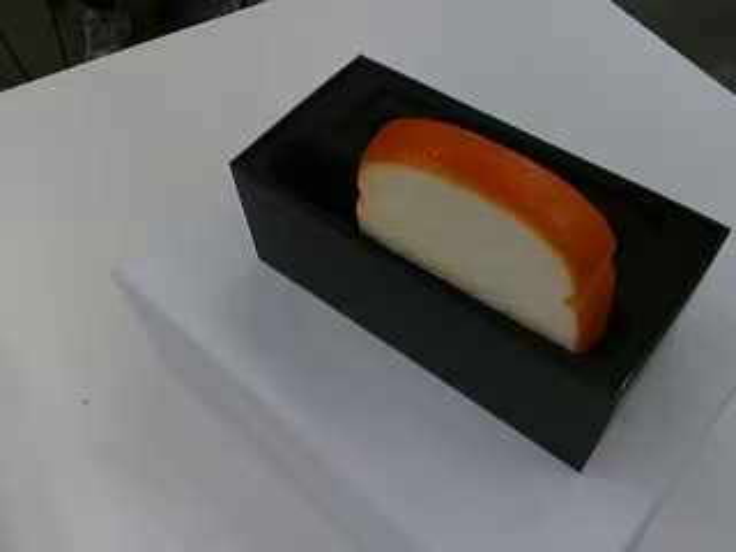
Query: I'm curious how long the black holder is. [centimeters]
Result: 19.1
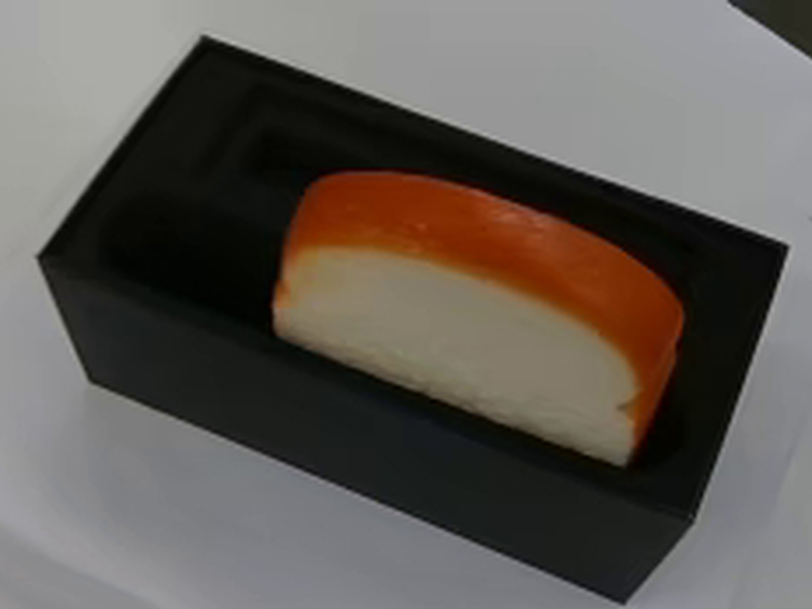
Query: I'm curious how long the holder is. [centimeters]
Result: 18.9
